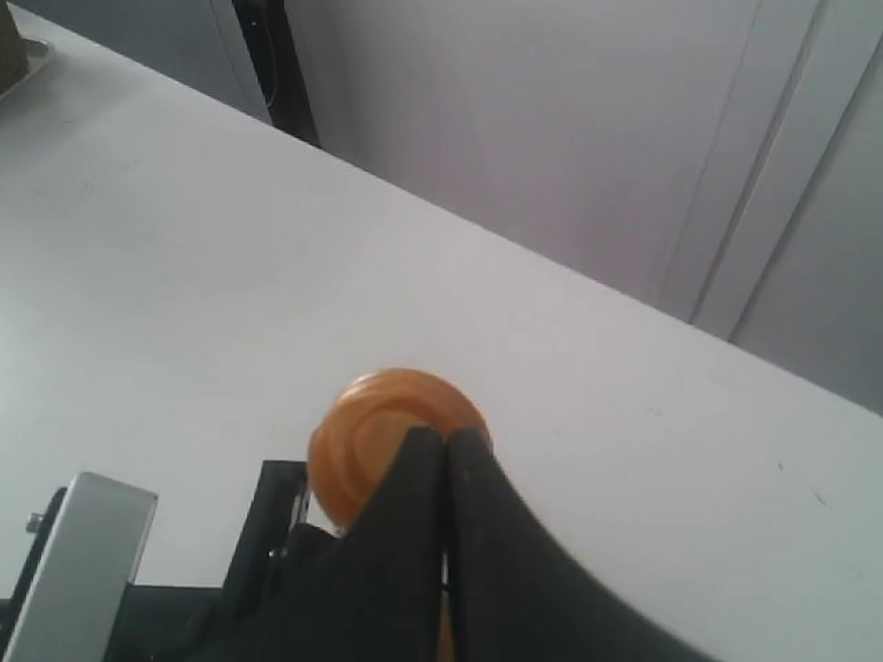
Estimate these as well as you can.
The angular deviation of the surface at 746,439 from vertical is 90 deg.
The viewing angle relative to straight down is 36 deg.
